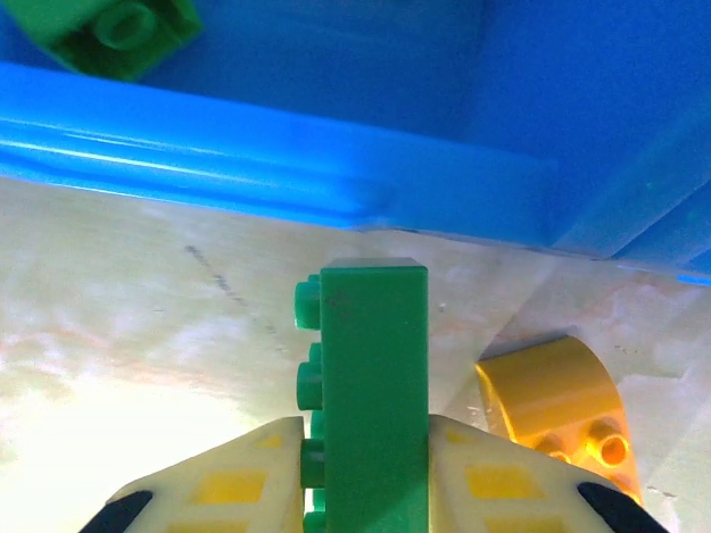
straight-line distance the spot at pixel [193, 17] to the green brick at [370, 369] = 9.6 centimetres
straight-line distance the spot at pixel [330, 491] to the spot at pixel [423, 277] = 4.2 centimetres
straight-line distance the spot at pixel [220, 436] to the spot at pixel [322, 167] = 9.2 centimetres
straight-line distance the spot at pixel [96, 468] to the spot at pixel [256, 94] = 11.3 centimetres
the green brick at [370, 369] z distance from camera = 7.9 centimetres
the spot at pixel [330, 491] range from camera = 7.9 centimetres
the spot at pixel [220, 436] vs the spot at pixel [322, 167] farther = the spot at pixel [220, 436]
